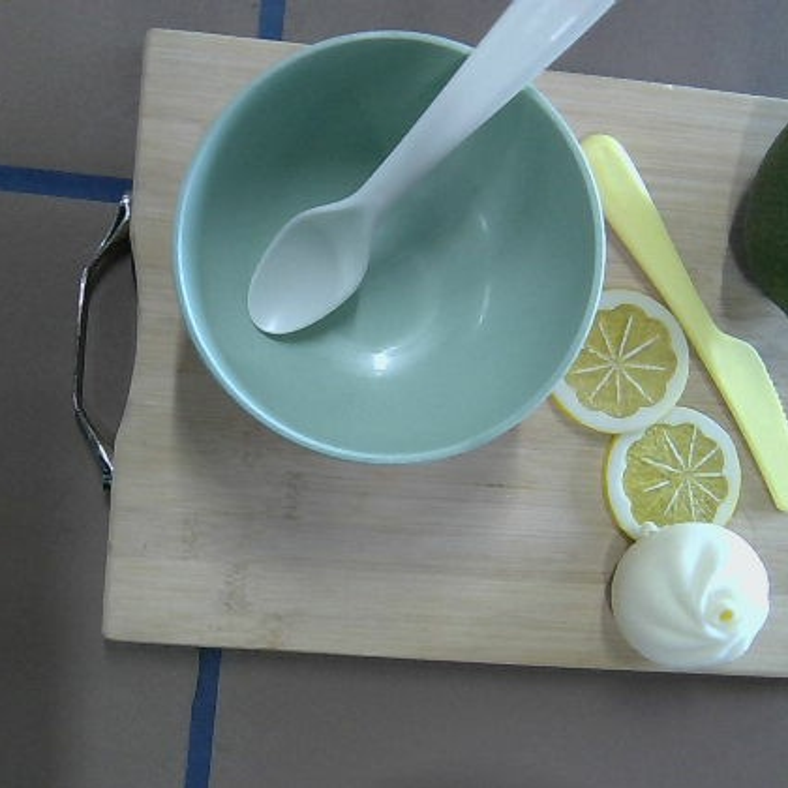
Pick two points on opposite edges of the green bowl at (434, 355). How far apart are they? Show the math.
Real span ≈ 13.7 cm
Edges: (210, 135), (568, 366)
Span in the image = √((568 - 210)² + (366 - 135)²) = 426 px
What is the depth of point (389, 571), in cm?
35.3
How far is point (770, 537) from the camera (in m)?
0.37
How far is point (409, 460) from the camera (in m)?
0.28
